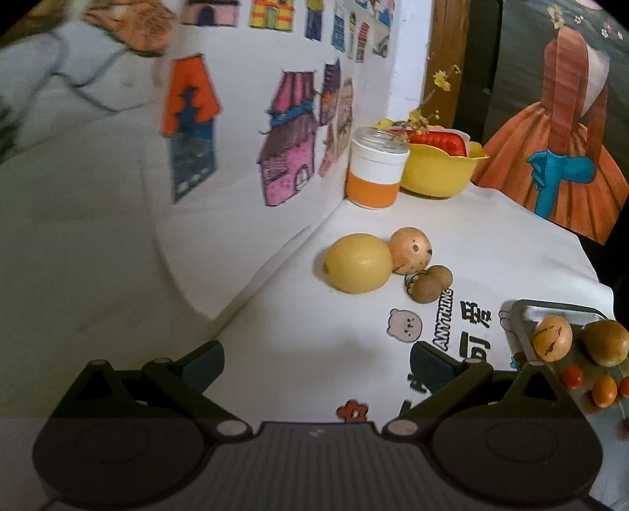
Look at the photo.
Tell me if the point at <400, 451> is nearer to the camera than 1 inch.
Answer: no
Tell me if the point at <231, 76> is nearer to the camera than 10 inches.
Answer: yes
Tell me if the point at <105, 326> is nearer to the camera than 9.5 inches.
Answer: yes
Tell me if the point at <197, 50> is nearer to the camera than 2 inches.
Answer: no
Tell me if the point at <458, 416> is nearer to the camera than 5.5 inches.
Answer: yes
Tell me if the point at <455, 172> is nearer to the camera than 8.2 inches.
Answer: no
